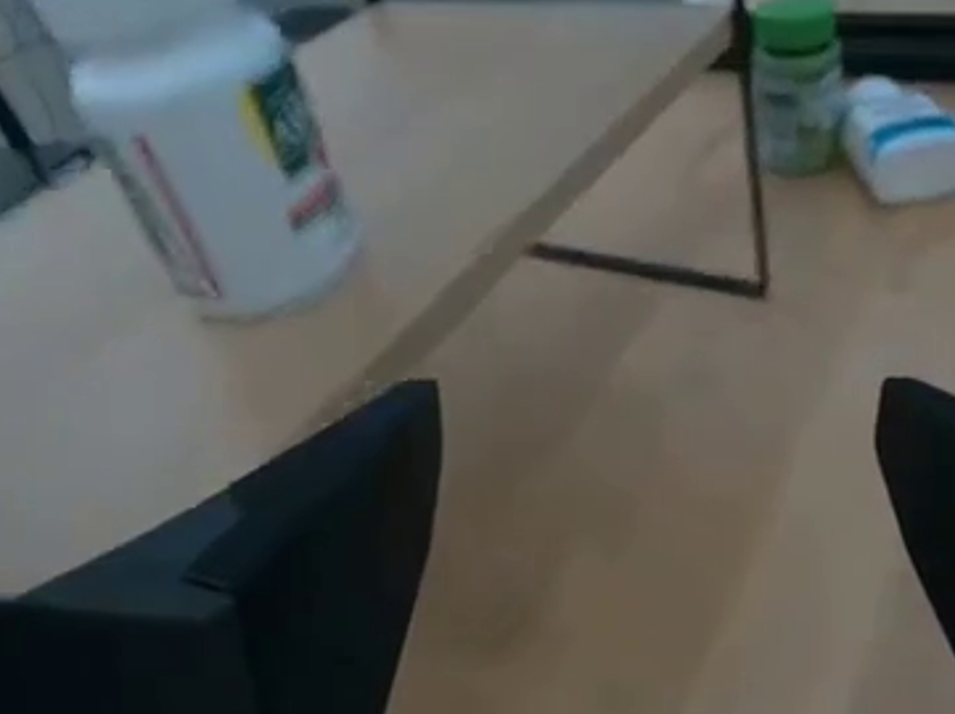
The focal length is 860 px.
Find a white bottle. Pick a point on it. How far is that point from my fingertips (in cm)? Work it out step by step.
Where the fingertips would meet: at (663, 422), depth ≈ 11.0 cm
White bottle: at (186, 83), depth ≈ 18.9 cm
Ahead = object depth - fingertip depth = 18.9 - 11.0 = 7.9 cm
Right of the fingertips ≈ -9.8 cm
Down from the fingertips ≈ -6.1 cm
Total distance = √(ahead² + right² + down²) = √(7.9² + (-9.8)² + (-6.1)²) = 14.0 cm
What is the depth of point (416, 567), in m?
0.096
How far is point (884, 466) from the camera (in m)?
0.105
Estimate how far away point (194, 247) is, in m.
0.206
